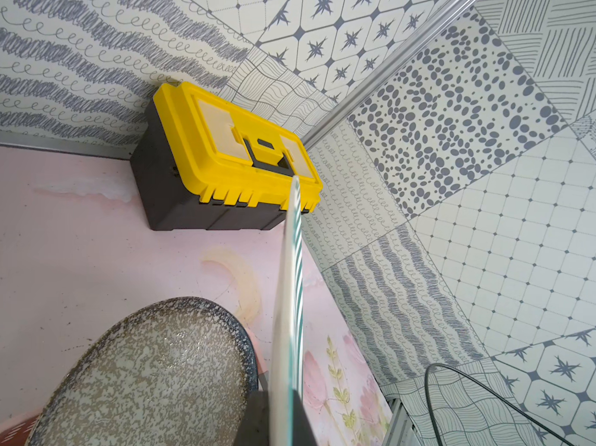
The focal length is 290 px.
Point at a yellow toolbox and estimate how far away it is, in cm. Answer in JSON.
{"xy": [217, 162], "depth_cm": 39.6}
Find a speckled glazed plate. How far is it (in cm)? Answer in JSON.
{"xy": [130, 440], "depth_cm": 27.6}
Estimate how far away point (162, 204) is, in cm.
45.4
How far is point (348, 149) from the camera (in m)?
0.84
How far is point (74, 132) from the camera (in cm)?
44.7
